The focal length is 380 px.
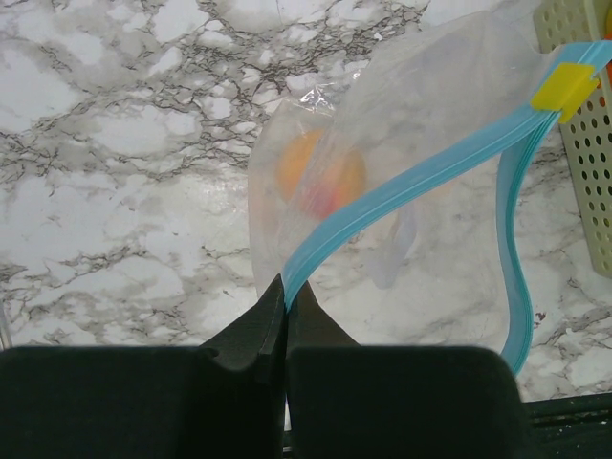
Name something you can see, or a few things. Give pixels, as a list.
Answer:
- clear zip-top bag (316, 230)

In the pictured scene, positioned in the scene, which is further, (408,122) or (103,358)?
(408,122)

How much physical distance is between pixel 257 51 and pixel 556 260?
0.372 metres

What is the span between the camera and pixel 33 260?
0.416 m

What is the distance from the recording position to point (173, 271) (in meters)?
0.407

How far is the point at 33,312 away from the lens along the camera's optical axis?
42.3 cm

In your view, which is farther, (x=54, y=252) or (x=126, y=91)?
(x=54, y=252)

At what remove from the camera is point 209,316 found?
41.1 centimetres

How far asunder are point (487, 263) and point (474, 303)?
4.4cm

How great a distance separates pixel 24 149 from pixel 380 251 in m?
0.399

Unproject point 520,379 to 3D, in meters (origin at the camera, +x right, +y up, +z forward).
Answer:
(0.227, -0.155, 0.397)

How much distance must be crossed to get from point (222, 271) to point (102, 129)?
0.645 feet

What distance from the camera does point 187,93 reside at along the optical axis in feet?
1.263

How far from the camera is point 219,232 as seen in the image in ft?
1.310

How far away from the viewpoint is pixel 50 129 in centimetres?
39.8

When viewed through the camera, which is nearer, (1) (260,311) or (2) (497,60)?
(1) (260,311)

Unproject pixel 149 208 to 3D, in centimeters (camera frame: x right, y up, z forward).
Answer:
(-17.1, 2.7, 40.1)

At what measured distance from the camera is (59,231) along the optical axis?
410 millimetres
